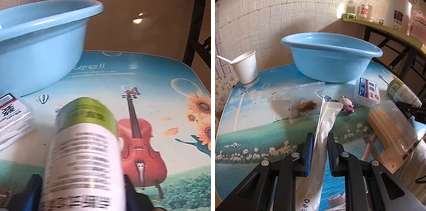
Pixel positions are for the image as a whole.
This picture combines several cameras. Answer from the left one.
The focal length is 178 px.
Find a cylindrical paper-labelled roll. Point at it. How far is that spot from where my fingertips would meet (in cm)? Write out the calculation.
Where the fingertips would meet: at (80, 180), depth ~ 12.9 cm
Cylindrical paper-labelled roll: at (84, 170), depth ~ 8.7 cm
Forward = object depth - fingertip depth = 8.7 - 12.9 = -4.2 cm
Right of the fingertips ~ 0.2 cm
Down from the fingertips ~ -1.7 cm
Straight-line distance = sqrt(forward**2 + right**2 + down**2) = sqrt((-4.2)**2 + 0.2**2 + (-1.7)**2) = 4.5 cm
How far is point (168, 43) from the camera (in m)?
0.591
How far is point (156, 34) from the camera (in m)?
0.577
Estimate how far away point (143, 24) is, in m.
0.557
